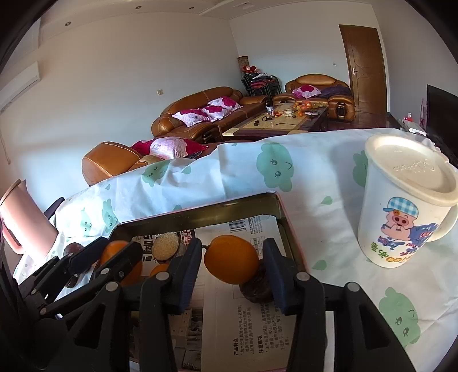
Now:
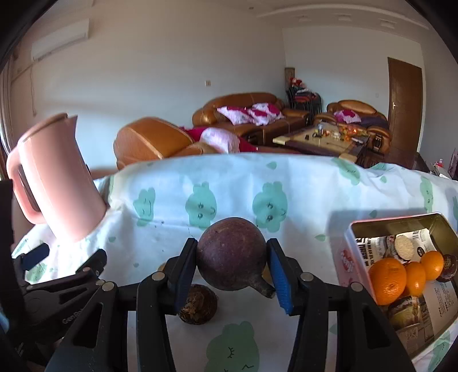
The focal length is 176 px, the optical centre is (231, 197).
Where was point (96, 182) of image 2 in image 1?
[51, 216]
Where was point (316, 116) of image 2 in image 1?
[274, 99]
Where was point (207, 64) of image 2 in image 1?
[155, 74]
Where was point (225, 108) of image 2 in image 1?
[178, 113]
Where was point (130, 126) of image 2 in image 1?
[87, 155]
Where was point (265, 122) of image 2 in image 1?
[220, 117]
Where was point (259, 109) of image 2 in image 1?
[214, 105]
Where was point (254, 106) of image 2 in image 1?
[209, 103]
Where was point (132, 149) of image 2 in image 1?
[94, 175]
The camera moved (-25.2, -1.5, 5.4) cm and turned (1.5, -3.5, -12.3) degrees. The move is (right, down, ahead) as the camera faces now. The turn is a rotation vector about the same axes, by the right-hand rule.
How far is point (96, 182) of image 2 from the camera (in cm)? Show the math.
Match in image 1: (51, 216)
Lens distortion: too large to triangulate
Depth by eye ≈ 32.6 cm
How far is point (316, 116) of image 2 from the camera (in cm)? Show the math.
Match in image 1: (274, 99)
Lens distortion: too large to triangulate
Depth by eye ≈ 285.1 cm
